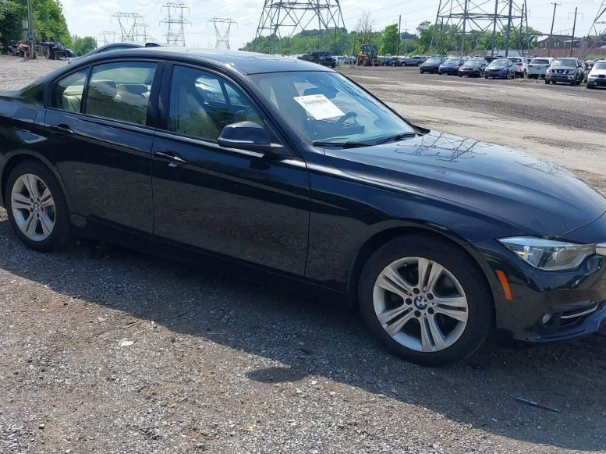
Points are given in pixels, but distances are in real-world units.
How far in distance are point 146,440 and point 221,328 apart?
4.02 ft

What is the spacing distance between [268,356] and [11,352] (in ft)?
4.74

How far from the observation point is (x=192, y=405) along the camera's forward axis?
3.53 m

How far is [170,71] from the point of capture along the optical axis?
16.2 feet

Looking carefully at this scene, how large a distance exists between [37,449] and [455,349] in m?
2.15

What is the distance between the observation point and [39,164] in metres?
5.47

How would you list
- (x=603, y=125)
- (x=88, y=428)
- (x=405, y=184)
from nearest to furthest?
(x=88, y=428) < (x=405, y=184) < (x=603, y=125)

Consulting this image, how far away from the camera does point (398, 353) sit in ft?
13.3

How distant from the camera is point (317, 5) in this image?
2633 inches

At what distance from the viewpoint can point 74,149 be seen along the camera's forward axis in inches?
206

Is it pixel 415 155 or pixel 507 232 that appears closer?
pixel 507 232

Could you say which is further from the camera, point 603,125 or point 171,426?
point 603,125

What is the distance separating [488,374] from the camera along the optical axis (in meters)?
3.98

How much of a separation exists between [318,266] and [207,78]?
1569 mm

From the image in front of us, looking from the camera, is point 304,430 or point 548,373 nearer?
point 304,430

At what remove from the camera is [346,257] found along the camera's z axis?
4.15m

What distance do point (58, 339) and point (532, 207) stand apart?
2832 millimetres

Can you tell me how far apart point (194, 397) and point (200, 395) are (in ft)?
0.11

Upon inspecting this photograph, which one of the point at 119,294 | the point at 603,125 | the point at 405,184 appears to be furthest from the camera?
the point at 603,125

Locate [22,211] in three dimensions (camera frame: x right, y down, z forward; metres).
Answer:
(-2.25, -0.12, 5.66)

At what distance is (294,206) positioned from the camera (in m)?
4.25

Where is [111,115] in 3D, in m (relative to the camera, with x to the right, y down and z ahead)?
(-1.41, -0.82, 5.16)

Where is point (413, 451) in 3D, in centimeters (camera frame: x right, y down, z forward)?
(50, 101, 321)
